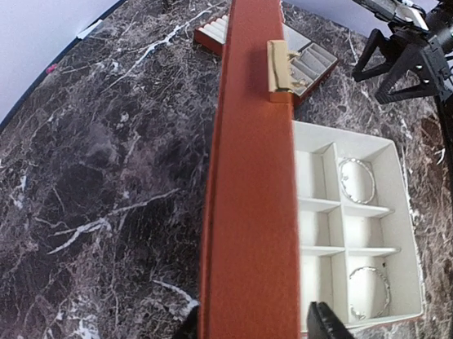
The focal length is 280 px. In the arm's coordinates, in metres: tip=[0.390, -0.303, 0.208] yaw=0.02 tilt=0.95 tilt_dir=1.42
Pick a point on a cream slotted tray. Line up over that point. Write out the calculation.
Cream slotted tray: pixel (354, 230)
Where the gripper would land: (261, 316)
Offset right in the image ≈ 0.167 m
Offset up in the image ≈ 0.096 m
Image right, in the arm's axes = (cos(yaw), sin(yaw)) = (cos(0.02), sin(0.02)) = (1.000, 0.020)
Image up, in the arm's axes = (-sin(yaw), cos(yaw)) = (-0.020, 1.000)
Move = offset right * image right + offset up * image up = 0.167 * (1.000, 0.020) + 0.096 * (-0.020, 1.000) = (0.165, 0.099) m
New position = tip + move = (0.390, -0.303) + (0.165, 0.099) = (0.555, -0.204) m
Length of the move = sqrt(0.165^2 + 0.099^2) = 0.192 m
Lined up before the move (within 0.02 m)? 0.192 >= 0.02, so no
